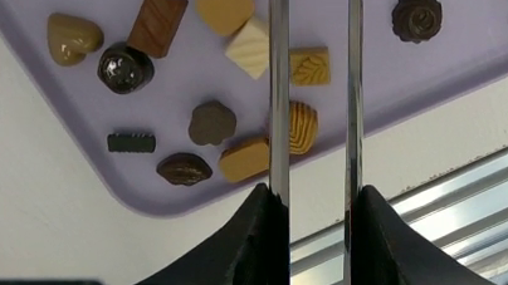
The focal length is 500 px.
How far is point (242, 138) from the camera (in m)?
0.302
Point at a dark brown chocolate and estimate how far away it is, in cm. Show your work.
Pixel: (181, 168)
Endpoints: (157, 169), (211, 169)
Apparent size = 211 − 157 = 54 px
Real size ≈ 3.2 cm
Depth = focal length × real size / apparent size = 500 × 3.2 / 54 = 29.6 cm
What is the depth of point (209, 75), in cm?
28.7
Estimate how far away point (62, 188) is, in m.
0.311
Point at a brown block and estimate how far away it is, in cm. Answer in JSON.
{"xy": [162, 11], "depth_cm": 25.8}
